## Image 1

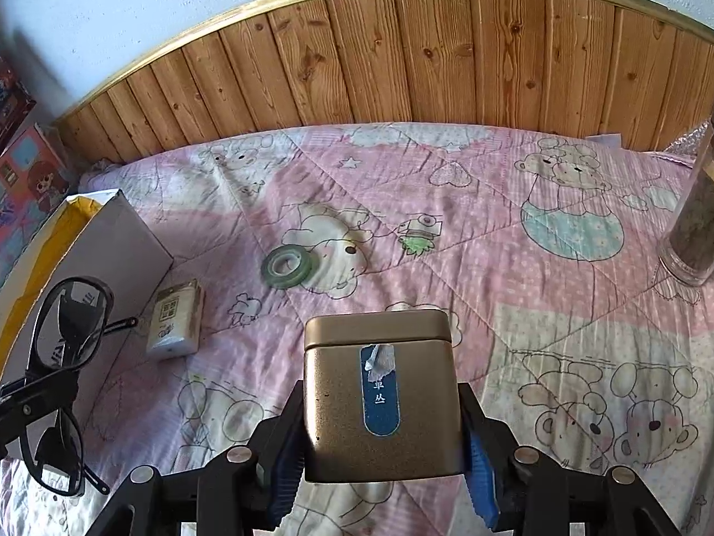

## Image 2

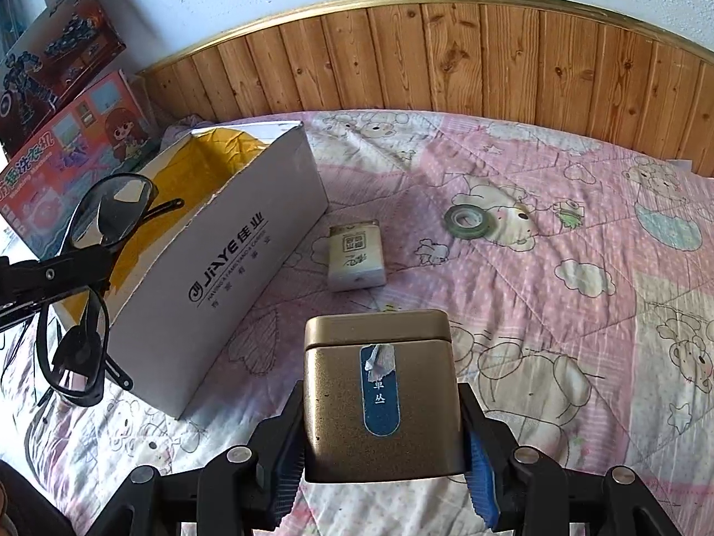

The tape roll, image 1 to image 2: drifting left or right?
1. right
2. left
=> 1
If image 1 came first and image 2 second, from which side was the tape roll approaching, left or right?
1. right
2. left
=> 2
